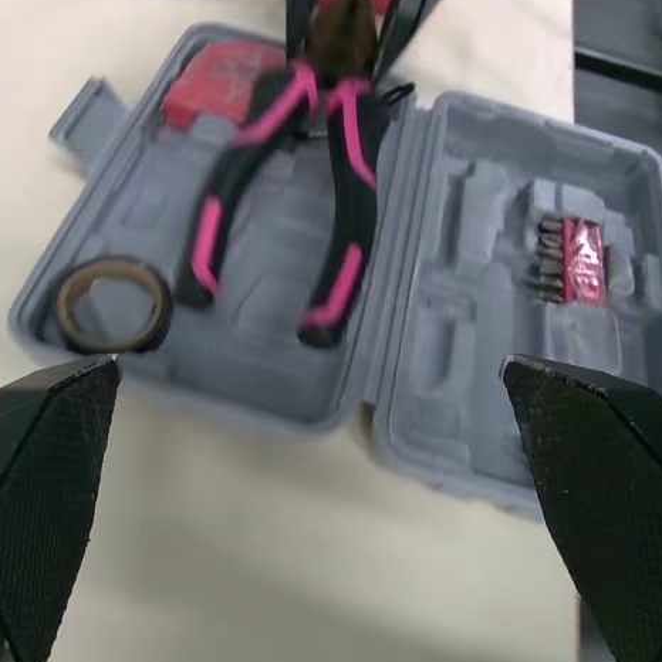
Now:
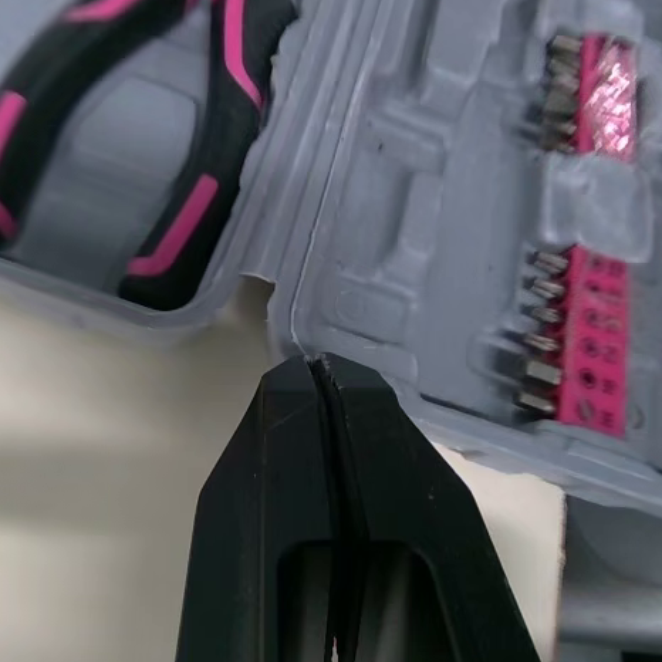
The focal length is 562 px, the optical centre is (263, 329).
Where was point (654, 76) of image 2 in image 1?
[615, 243]
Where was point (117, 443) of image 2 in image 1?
[285, 508]
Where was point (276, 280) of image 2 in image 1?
[377, 402]
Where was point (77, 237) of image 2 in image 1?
[249, 379]
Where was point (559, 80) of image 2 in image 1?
[548, 251]
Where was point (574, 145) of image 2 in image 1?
[563, 296]
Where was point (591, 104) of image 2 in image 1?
[572, 267]
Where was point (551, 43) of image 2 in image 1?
[541, 225]
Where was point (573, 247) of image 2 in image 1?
[567, 368]
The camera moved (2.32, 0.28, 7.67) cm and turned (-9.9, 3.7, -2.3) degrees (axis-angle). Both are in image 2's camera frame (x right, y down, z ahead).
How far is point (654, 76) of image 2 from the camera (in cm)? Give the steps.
Same point in image 1: (615, 243)
Lens distortion: small
Without the rotation = (615, 243) rotated by (9.9, -3.7, 2.3) degrees = (584, 159)
Parallax in y = 159 − 76 = 83 px
Pixels from centre = 159 − 329 = -170 px
Depth = (focal length × move down − pixels from centre × move ahead) / parallax = (562 × 0.28 − (-170) × 7.67) / 83 = (157.36 − (-1303.9)) / 83 = 1461.26 / 83 = 17.6 cm
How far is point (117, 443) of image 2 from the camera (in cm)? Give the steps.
Same point in image 1: (285, 508)
Lens distortion: small
Without the rotation = (285, 508) rotated by (9.9, -3.7, 2.3) degrees = (243, 406)
Parallax in x = 243 − 117 = 126 px
Pixels from centre = 243 − 263 = -20 px
Depth = (focal length × move right − pixels from centre × move ahead) / parallax = (562 × 2.32 − (-20) × 7.67) / 126 = (1303.84 − (-153.4)) / 126 = 1457.24 / 126 = 11.6 cm
